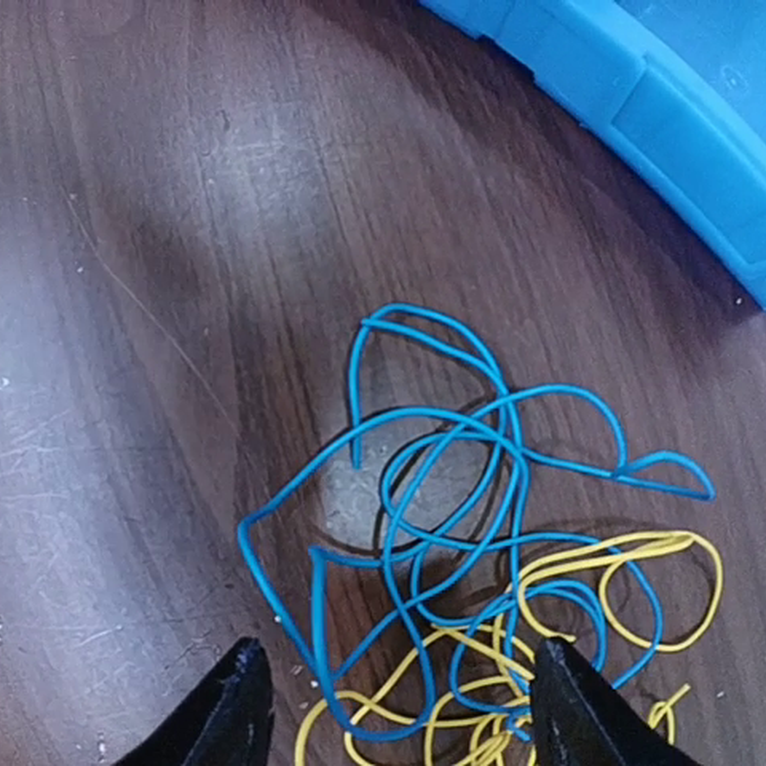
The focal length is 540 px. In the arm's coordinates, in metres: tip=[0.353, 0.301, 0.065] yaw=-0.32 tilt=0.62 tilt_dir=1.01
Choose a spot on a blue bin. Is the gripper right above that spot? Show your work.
Blue bin: pixel (752, 107)
Where the gripper would land: (370, 609)
Error right in the image ≈ 0.176 m
Error up in the image ≈ 0.193 m
Image right, in the arm's axes = (cos(yaw), sin(yaw)) = (cos(-0.32), sin(-0.32)) = (0.949, -0.315)
Image up, in the arm's axes = (-sin(yaw), cos(yaw)) = (0.315, 0.949)
Move = error right × image right + error up × image up = 0.176 × (0.949, -0.315) + 0.193 × (0.315, 0.949) = (0.228, 0.128) m
Goal = tip + move = (0.353, 0.301) + (0.228, 0.128) = (0.581, 0.429) m
Distance to move = √(0.228² + 0.128²) = 0.261 m
Lined up (within 0.02 m)? 0.261 ≥ 0.02, so no
